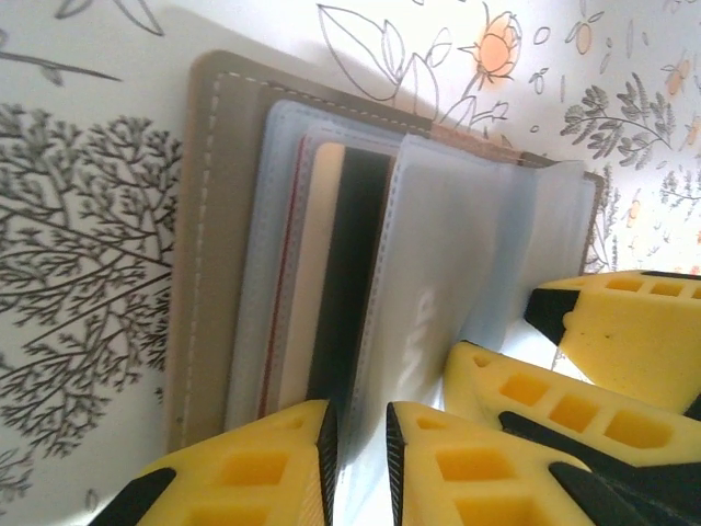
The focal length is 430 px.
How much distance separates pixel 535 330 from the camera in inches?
6.59

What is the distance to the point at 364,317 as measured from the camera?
0.097 m

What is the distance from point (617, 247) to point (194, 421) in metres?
0.202

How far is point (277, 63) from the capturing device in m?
0.082

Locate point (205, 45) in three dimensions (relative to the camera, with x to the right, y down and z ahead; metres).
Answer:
(-0.026, -0.038, 0.074)

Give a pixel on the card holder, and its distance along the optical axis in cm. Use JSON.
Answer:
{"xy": [219, 252], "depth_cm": 7.9}

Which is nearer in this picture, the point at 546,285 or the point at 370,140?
the point at 370,140

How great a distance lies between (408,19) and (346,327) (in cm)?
7.2

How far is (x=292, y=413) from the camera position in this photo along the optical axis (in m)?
0.082

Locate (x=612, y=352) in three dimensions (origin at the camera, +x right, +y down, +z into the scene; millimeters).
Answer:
(87, 30, 143)

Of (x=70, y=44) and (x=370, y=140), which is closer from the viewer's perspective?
(x=70, y=44)

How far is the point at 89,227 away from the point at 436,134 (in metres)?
0.083

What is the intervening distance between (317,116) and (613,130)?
0.147m

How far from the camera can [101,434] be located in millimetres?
80

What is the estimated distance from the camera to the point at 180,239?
0.255 ft

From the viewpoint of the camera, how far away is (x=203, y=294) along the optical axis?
79mm

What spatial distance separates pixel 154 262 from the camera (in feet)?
0.256

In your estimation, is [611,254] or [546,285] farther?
[611,254]
